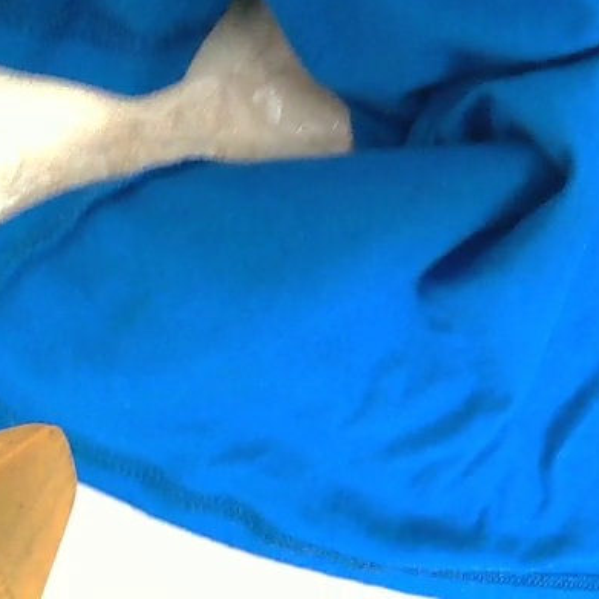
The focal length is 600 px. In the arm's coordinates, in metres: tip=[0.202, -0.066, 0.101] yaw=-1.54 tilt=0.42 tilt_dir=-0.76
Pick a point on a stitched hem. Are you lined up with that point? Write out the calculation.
Stitched hem: at (178, 490)
Where the gripper would land: (284, 316)
Offset right in the picture: about -0.030 m
Offset up in the picture: about -0.060 m
Picture right, in the arm's axes = (cos(yaw), sin(yaw)) = (cos(-1.54), sin(-1.54)) = (0.031, -1.000)
Picture up, in the arm's axes = (-sin(yaw), cos(yaw)) = (1.000, 0.031)
Move = offset right * picture right + offset up * picture up = -0.030 * (0.031, -1.000) + (-0.060) * (1.000, 0.031) = (-0.061, 0.028) m
Goal = tip + move = (0.202, -0.066) + (-0.061, 0.028) = (0.141, -0.038) m
Distance to move = sqrt((-0.061)^2 + 0.028^2) = 0.067 m
Lined up (within 0.02 m)? 0.067 >= 0.02, so no
